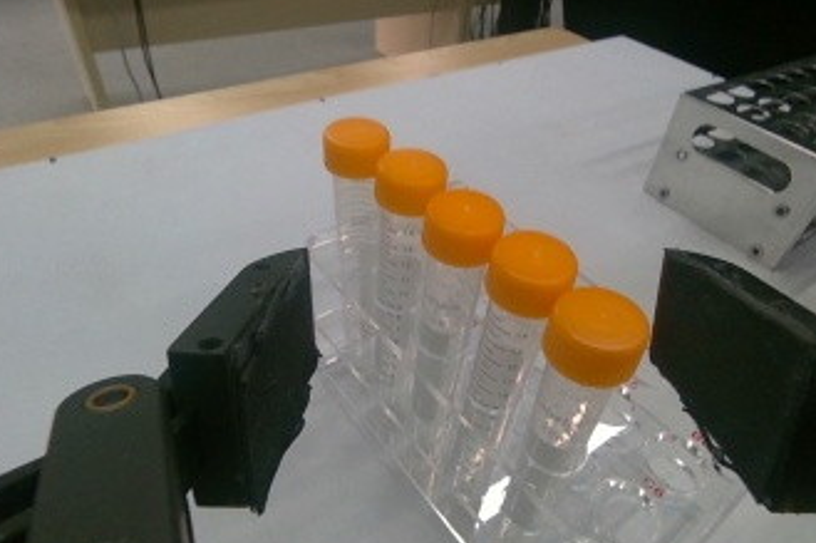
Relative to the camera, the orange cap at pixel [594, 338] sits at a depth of 11cm.
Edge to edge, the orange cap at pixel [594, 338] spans 2cm.
